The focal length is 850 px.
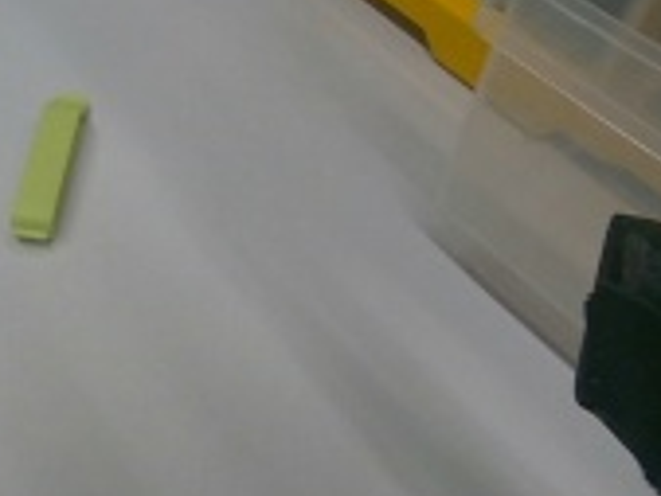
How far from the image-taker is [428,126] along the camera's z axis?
1.035 feet

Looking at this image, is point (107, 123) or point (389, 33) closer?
point (107, 123)

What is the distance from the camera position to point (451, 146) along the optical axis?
31.1 centimetres

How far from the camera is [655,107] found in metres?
0.178

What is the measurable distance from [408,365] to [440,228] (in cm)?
5.5

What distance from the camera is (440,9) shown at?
0.327 metres

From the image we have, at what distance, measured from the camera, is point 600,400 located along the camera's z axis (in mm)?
96

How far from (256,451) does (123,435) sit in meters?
0.034

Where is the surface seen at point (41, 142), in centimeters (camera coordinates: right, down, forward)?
(-9.3, -3.4, 26.2)

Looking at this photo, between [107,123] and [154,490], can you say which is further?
[107,123]

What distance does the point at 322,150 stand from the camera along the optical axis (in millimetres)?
298

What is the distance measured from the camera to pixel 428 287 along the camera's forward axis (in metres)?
0.269

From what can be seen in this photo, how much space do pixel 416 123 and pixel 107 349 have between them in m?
0.144

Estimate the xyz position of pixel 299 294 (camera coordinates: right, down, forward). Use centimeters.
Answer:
(-1.0, 1.4, 25.7)

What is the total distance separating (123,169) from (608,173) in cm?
14.6

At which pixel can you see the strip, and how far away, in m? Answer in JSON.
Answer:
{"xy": [52, 165], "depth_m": 0.257}

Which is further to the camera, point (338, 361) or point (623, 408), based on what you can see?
point (338, 361)

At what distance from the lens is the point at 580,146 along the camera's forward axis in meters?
0.207
